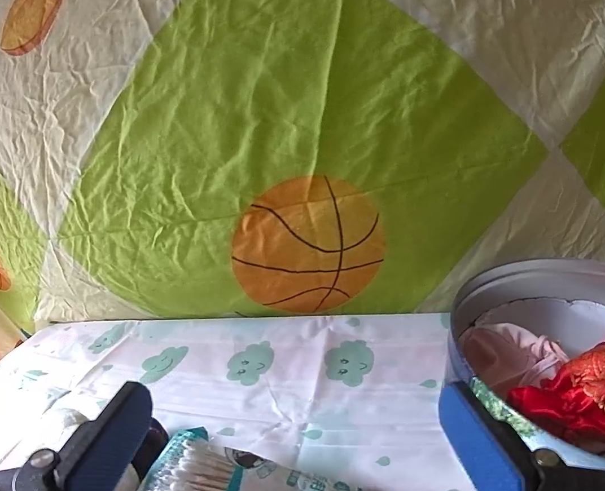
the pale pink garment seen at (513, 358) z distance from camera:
204 millimeters.
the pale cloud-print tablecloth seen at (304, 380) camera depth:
271 millimeters.
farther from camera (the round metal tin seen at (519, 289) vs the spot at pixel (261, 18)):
The round metal tin seen at (519, 289).
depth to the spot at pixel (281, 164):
290 millimeters.
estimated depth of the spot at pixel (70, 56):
277 millimeters.
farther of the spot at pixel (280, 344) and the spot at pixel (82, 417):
The spot at pixel (280, 344).
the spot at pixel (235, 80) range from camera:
271 millimeters.
